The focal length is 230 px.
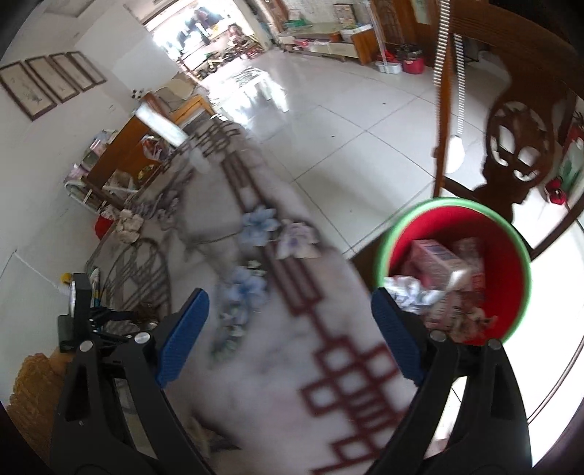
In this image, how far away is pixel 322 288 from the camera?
230 millimetres

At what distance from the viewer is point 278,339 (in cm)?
22.3

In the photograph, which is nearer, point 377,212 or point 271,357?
point 271,357

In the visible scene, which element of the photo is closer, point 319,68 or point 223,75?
point 319,68

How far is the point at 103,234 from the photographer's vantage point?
0.887m

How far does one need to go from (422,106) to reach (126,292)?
1866 millimetres

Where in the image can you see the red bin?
[511, 255]

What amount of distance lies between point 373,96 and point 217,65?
447.6 centimetres

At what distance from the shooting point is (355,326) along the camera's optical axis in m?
0.197

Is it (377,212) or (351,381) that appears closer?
(351,381)

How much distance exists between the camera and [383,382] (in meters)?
0.157

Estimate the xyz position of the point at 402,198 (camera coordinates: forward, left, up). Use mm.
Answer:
(1021, -560, 151)

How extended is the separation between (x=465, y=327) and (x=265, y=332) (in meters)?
0.282

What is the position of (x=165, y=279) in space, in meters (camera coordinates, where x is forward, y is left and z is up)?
(0.356, 0.227, -0.092)

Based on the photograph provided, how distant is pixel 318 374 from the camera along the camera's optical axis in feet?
0.615

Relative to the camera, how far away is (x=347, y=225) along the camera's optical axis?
1089 millimetres

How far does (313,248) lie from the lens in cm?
26.3

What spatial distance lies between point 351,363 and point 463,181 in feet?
3.841
